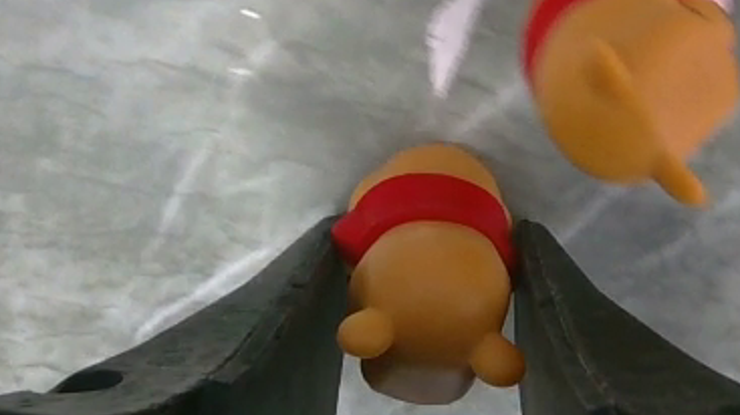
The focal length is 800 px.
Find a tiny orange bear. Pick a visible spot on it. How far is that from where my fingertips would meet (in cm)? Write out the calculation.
Where the fingertips would meet: at (430, 241), depth ≈ 14.9 cm
Tiny orange bear: at (424, 232), depth ≈ 11.7 cm
Ahead = object depth − fingertip depth = 11.7 − 14.9 = -3.2 cm
Right of the fingertips ≈ 0.0 cm
Down from the fingertips ≈ -0.5 cm
Straight-line distance = √(ahead² + right² + down²) = √((-3.2)² + 0.0² + (-0.5)²) = 3.2 cm
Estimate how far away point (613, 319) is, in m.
0.095
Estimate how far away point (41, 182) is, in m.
0.149
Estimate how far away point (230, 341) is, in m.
0.088
